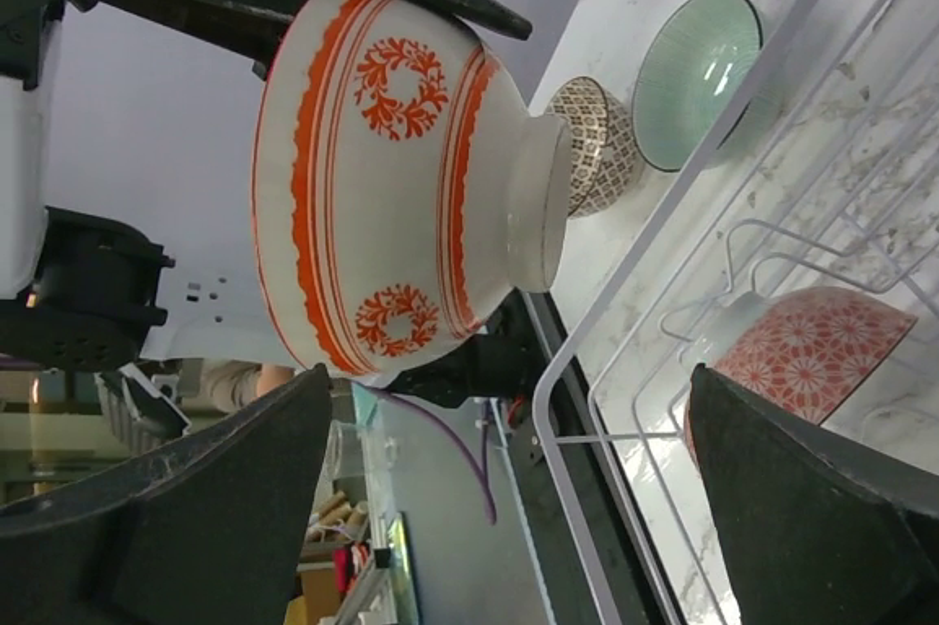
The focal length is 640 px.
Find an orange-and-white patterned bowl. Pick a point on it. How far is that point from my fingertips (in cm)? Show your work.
Where the fingertips would meet: pixel (509, 383), depth: about 14.9 cm
Orange-and-white patterned bowl: pixel (410, 186), depth: about 14.2 cm
Forward = object depth - fingertip depth = 14.2 - 14.9 = -0.7 cm
Right of the fingertips: about -2.2 cm
Down from the fingertips: about -4.5 cm
Distance = sqrt(forward^2 + right^2 + down^2) = sqrt((-0.7)^2 + (-2.2)^2 + (-4.5)^2) = 5.1 cm
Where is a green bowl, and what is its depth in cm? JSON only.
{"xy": [707, 48], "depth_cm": 42.2}
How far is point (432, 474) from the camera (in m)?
0.840
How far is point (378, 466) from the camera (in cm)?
105.4
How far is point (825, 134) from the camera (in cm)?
37.0
